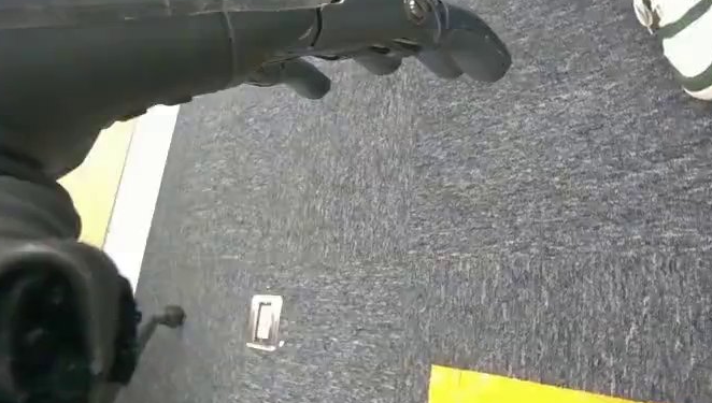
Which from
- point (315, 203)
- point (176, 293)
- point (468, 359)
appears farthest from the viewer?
point (176, 293)

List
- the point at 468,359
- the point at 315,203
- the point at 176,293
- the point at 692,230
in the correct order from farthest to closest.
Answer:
the point at 176,293 > the point at 315,203 > the point at 468,359 > the point at 692,230

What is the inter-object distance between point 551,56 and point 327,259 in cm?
55.2

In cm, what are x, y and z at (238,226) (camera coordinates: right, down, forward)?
(-30.5, 6.6, 124.1)

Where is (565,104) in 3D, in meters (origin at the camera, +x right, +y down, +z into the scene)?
(0.294, -0.136, 0.627)

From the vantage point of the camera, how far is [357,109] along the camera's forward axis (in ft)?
3.195

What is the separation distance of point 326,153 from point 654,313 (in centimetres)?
70.6

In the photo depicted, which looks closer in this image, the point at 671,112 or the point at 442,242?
the point at 671,112

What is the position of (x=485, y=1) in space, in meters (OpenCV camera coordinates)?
(0.222, -0.342, 0.781)

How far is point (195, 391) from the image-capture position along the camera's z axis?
3.996 ft

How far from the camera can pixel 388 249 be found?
81.8 cm

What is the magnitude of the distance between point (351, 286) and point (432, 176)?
26.2 centimetres

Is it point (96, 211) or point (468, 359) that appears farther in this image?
point (96, 211)

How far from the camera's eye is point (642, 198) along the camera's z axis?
1.716 feet

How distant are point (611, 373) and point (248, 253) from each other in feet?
2.887

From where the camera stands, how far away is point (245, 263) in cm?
117.3

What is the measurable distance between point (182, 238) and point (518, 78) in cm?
115.7

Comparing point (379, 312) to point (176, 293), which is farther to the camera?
point (176, 293)

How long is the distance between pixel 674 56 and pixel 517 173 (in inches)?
9.64

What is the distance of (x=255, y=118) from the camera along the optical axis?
1.297 metres

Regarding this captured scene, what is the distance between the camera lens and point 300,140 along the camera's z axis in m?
1.109

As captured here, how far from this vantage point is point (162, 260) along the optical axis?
1.561 m

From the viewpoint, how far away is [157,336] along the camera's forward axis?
1455mm
